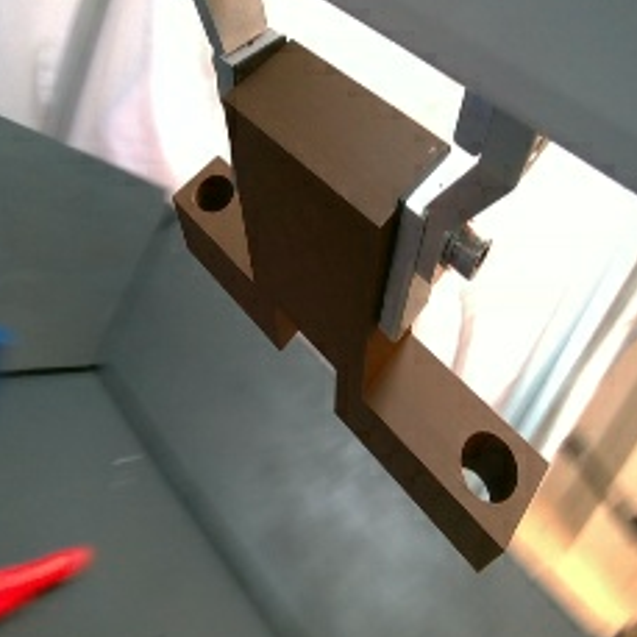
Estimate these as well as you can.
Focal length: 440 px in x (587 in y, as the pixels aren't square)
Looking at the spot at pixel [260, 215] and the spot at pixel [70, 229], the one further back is the spot at pixel [70, 229].
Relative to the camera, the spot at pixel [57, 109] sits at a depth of 32.4 inches.
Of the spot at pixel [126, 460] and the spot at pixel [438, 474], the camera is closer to the spot at pixel [438, 474].
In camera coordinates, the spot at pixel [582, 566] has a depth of 39.3 inches.
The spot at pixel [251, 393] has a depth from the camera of 20.5 inches.
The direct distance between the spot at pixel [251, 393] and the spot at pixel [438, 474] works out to 14.3 inches.
